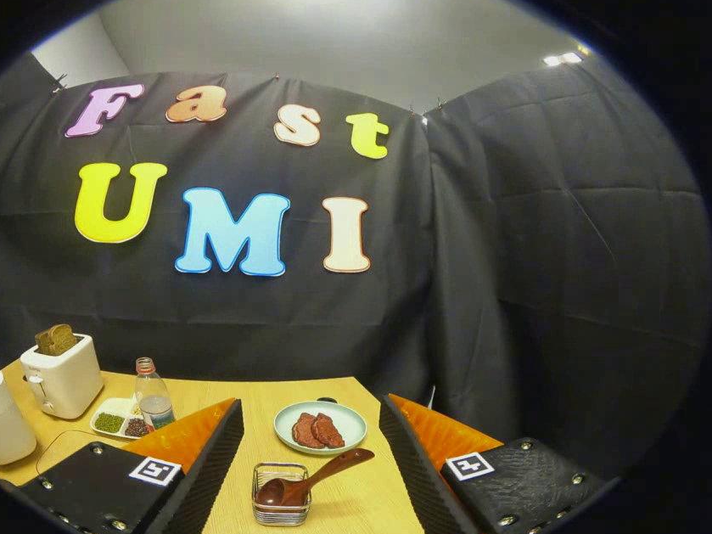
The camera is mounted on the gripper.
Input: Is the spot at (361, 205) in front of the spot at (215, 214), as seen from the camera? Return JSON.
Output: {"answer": false}
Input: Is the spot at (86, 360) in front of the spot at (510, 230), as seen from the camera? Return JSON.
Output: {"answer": true}
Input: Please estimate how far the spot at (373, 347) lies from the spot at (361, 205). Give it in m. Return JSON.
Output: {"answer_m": 0.568}
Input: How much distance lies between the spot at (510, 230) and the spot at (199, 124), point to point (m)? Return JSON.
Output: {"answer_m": 1.123}
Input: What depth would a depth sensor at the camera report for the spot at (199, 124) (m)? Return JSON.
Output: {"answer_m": 0.720}
